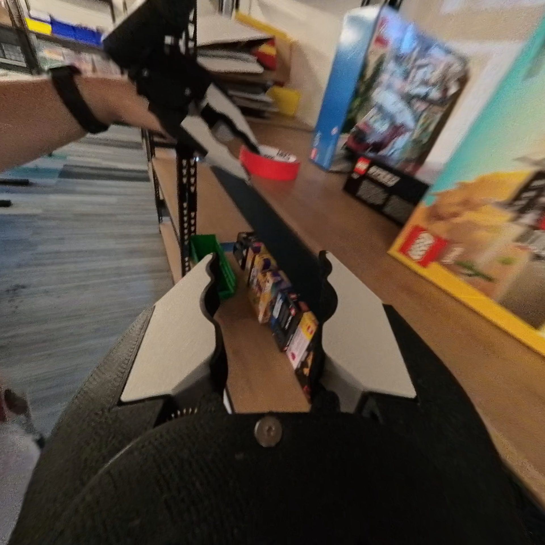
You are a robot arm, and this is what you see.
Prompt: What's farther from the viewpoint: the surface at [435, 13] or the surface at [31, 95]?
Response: Of the surface at [435, 13] and the surface at [31, 95], the more remote from the camera is the surface at [435, 13].

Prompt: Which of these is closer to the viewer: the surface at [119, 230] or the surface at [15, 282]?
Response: From the camera's viewpoint, the closer of the surface at [119, 230] and the surface at [15, 282] is the surface at [15, 282].

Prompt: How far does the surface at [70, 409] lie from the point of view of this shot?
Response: In camera coordinates, the surface at [70, 409] has a depth of 5.8 centimetres.

